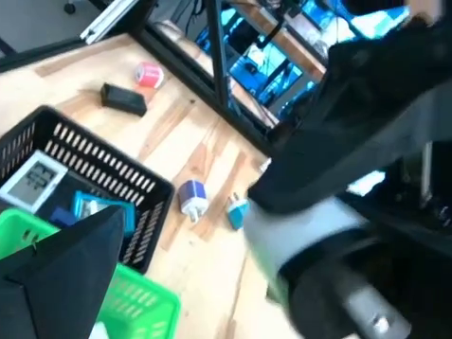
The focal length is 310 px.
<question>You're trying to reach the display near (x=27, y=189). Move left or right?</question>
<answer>left</answer>
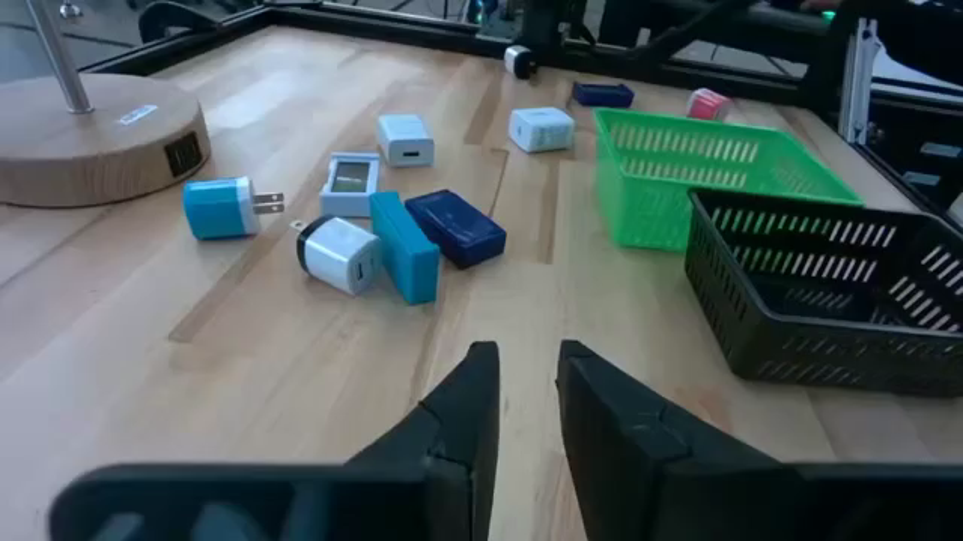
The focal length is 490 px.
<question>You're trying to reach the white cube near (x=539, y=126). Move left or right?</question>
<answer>right</answer>
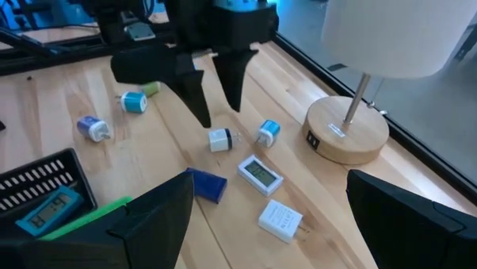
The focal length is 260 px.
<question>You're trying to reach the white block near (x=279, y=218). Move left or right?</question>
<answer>right</answer>
